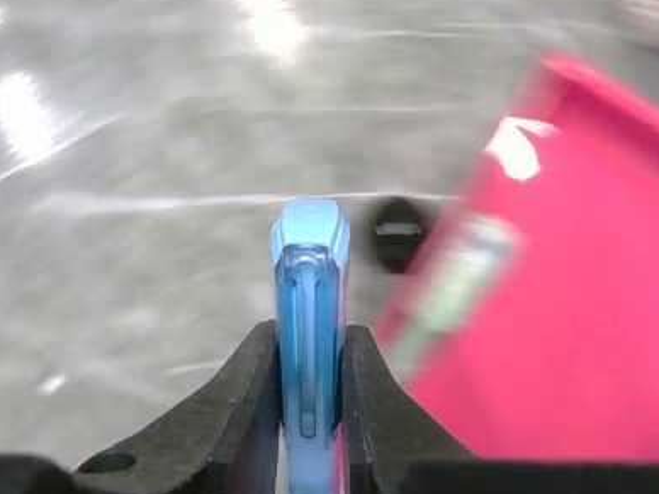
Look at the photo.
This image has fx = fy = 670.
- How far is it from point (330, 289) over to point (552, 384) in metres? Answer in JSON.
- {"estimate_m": 0.176}
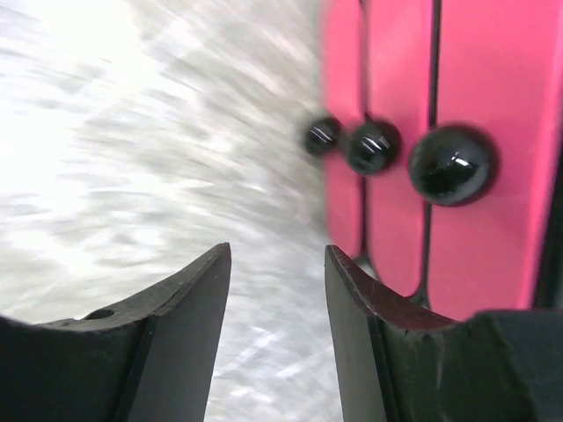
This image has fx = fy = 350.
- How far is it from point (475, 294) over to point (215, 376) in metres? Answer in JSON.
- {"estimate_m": 0.239}
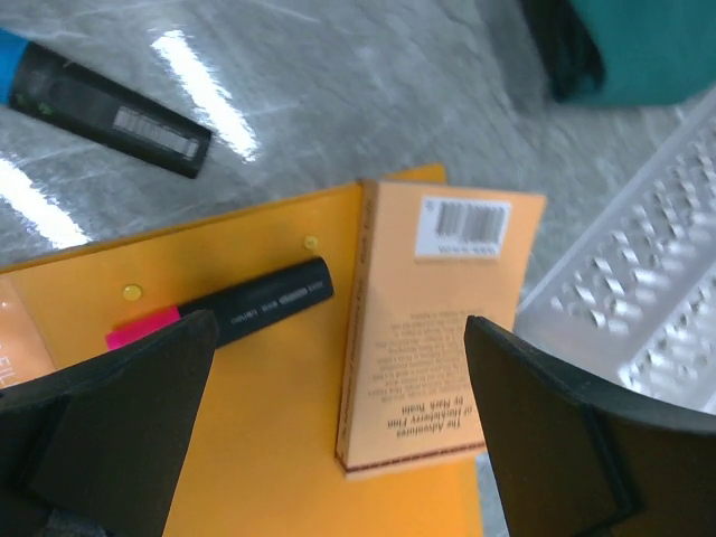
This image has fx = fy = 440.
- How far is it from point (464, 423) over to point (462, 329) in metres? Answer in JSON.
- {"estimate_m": 0.067}
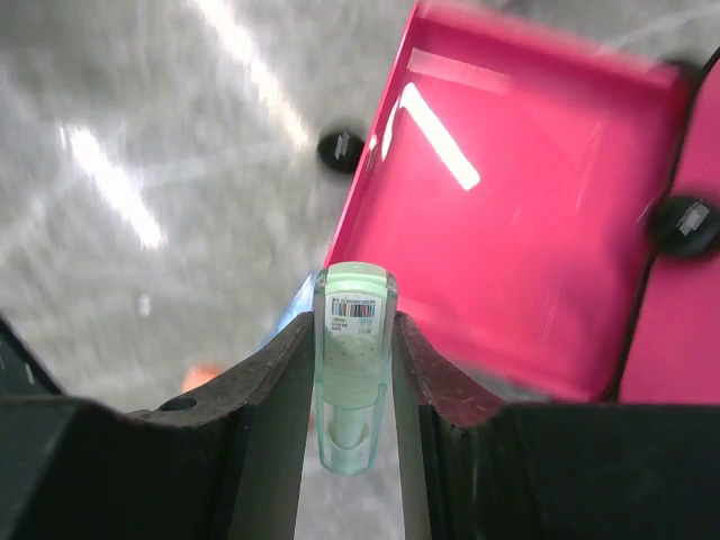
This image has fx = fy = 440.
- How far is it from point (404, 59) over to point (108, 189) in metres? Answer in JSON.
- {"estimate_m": 0.199}
